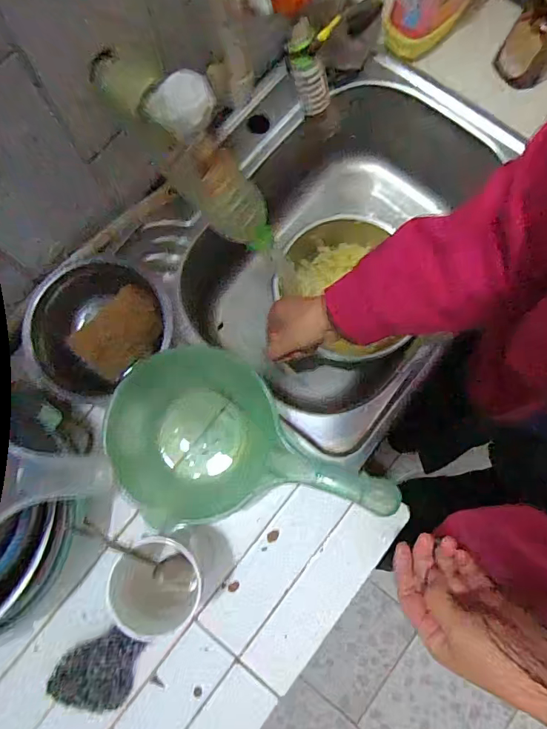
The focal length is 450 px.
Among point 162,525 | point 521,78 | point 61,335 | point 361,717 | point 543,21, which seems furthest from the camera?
point 361,717

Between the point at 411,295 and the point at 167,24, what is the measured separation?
368 millimetres

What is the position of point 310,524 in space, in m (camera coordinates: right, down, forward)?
(0.042, 0.179, 0.499)

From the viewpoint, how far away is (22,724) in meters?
0.457

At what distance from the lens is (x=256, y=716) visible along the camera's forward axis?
46.1cm

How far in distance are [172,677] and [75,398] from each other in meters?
0.310

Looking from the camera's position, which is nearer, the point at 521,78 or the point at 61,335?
the point at 61,335

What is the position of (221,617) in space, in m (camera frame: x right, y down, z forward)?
(-0.056, 0.271, 0.477)

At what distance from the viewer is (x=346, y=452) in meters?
0.505

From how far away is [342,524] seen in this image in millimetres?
498

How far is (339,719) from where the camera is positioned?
1.099m

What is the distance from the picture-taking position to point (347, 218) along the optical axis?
2.098ft

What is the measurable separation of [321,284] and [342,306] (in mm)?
220

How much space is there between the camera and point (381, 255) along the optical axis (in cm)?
44.1

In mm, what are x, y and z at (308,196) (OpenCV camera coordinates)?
(59, -284, 752)

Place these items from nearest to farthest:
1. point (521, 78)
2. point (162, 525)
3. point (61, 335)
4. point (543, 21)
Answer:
point (162, 525) < point (61, 335) < point (543, 21) < point (521, 78)

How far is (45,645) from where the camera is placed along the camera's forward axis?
46.8 centimetres

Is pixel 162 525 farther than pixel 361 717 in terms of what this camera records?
No

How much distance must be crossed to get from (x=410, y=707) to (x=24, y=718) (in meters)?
1.009

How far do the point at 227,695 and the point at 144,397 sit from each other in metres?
0.323

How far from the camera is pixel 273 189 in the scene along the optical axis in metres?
0.737

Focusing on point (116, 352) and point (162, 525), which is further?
point (116, 352)

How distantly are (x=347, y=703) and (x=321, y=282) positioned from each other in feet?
3.494
